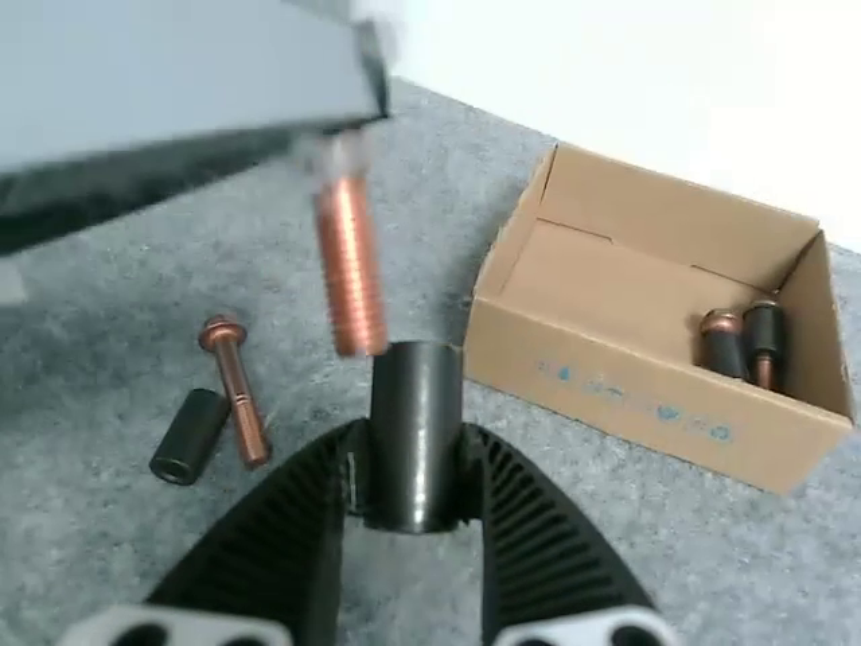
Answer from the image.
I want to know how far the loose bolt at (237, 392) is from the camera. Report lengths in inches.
9.9 inches or so.

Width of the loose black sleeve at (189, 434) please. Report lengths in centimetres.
Roughly 1.8 centimetres.

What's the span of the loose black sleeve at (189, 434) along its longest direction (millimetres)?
38 millimetres end to end.

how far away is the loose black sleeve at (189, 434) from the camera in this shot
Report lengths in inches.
It's about 9.1 inches away.

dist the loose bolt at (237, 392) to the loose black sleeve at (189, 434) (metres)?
Looks like 0.027 metres.

